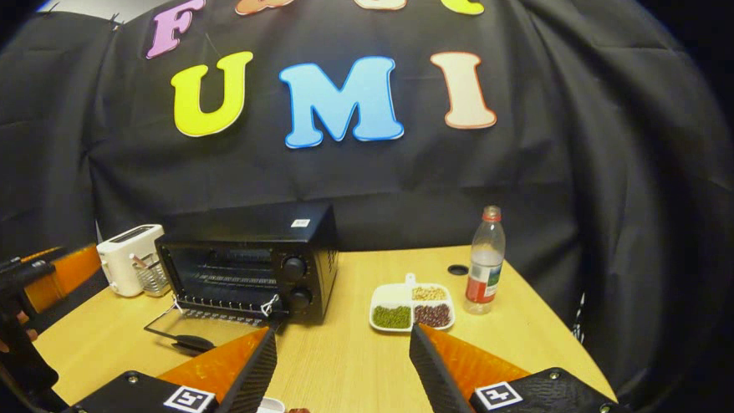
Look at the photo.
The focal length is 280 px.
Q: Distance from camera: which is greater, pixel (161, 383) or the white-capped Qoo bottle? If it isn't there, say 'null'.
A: null
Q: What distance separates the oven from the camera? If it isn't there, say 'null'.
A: 582 mm
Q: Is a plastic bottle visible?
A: yes
